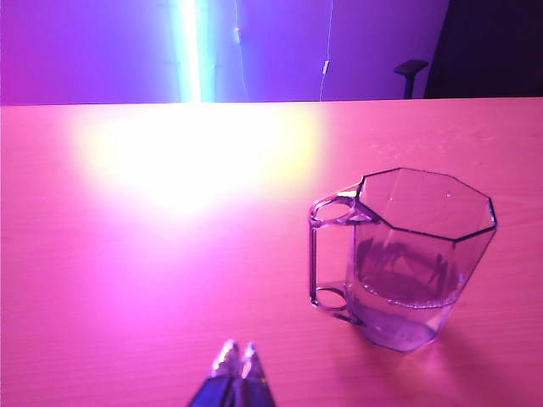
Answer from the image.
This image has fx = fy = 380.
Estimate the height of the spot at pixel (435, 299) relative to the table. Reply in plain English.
Its height is 0.057m.
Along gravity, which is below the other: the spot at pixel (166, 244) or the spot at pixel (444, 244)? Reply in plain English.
The spot at pixel (166, 244) is lower.
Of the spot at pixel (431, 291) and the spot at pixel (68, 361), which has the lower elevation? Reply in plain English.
The spot at pixel (68, 361) is lower.
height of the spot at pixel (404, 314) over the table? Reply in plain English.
It's 0.041m up.
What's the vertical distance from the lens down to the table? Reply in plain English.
It's 0.223m up.
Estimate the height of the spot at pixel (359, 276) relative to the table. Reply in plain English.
Its height is 0.056m.
